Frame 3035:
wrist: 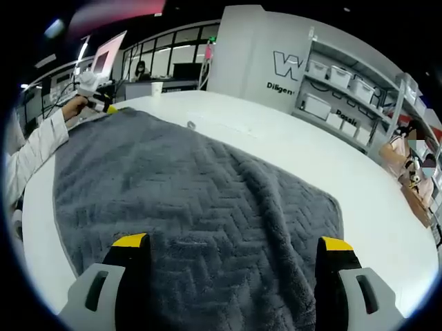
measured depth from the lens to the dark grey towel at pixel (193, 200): 16.7 cm
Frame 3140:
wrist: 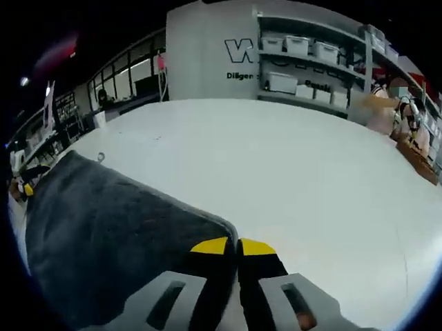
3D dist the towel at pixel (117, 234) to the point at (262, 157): 23.1 cm
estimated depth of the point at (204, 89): 229.6 cm
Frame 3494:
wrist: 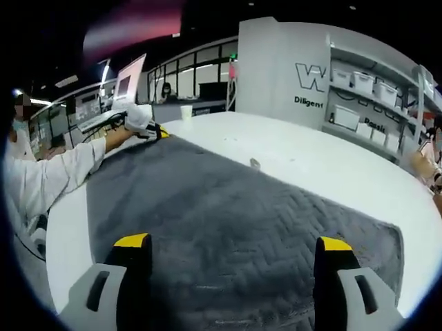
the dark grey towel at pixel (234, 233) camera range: 16.9 cm
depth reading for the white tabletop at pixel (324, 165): 34.9 cm
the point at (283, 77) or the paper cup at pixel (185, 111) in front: the paper cup at pixel (185, 111)
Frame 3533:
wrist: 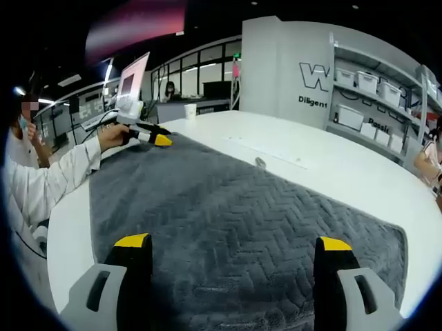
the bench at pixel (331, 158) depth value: 37.9 cm
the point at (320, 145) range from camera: 47.7 cm
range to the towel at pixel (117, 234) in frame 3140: 10.4 cm
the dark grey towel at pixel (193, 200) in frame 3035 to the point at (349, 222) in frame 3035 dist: 25.7 cm
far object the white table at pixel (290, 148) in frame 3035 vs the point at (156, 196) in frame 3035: the white table at pixel (290, 148) in frame 3035
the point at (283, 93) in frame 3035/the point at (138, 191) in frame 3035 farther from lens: the point at (283, 93) in frame 3035
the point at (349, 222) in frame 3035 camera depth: 17.8 cm
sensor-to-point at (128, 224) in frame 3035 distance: 12.1 cm
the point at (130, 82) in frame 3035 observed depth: 192.8 cm
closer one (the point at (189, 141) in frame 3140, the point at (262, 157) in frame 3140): the point at (262, 157) in frame 3140
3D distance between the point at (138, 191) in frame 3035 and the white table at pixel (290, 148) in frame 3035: 35.7 cm
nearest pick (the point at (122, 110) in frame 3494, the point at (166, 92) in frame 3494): the point at (122, 110) in frame 3494
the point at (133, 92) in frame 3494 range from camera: 44.5 cm
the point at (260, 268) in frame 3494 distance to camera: 12.8 cm
